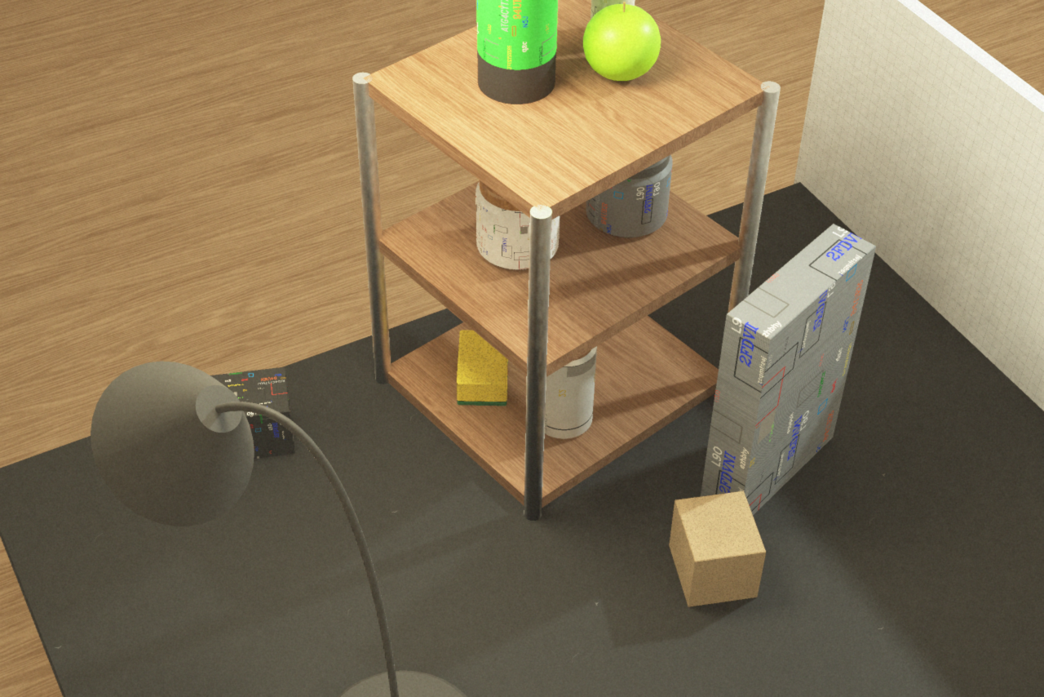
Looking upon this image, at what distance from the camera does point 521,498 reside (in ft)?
5.522

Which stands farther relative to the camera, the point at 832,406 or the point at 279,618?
the point at 832,406

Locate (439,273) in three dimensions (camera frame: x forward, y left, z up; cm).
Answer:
(162.6, 8.6, 7.8)

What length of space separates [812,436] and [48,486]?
83.4 cm

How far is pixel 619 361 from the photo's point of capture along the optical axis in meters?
1.823

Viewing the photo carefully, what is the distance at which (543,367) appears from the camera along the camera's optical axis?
1.513 metres

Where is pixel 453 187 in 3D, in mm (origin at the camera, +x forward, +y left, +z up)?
(3315, 144, 342)

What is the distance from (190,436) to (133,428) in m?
0.053

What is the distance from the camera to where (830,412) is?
1714 millimetres

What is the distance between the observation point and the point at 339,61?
11.947 ft

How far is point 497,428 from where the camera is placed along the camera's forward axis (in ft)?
5.723

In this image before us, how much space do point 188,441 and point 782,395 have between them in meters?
0.619

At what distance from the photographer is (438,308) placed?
3048mm

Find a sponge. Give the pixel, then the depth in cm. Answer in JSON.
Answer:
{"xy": [480, 372], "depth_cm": 175.4}

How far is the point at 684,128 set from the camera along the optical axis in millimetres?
1475

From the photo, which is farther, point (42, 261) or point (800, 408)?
point (42, 261)

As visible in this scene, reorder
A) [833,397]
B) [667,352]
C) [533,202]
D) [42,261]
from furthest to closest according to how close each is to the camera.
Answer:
[42,261]
[667,352]
[833,397]
[533,202]

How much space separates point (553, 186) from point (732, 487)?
41.2cm
